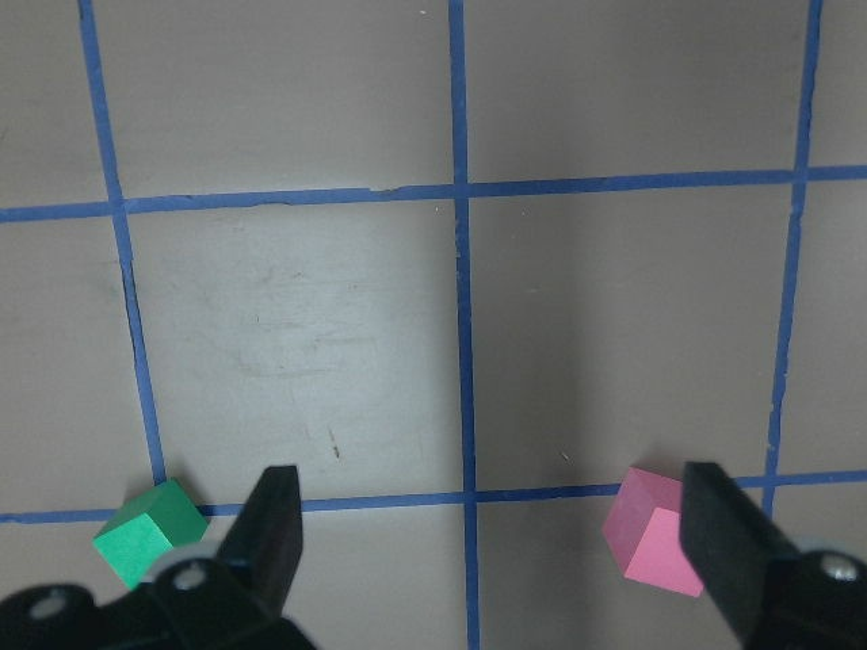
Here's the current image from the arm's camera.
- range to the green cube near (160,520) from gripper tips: 38.1 centimetres
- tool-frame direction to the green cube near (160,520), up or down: down
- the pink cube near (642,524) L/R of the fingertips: right
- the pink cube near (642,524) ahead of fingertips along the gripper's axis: 26.8 centimetres
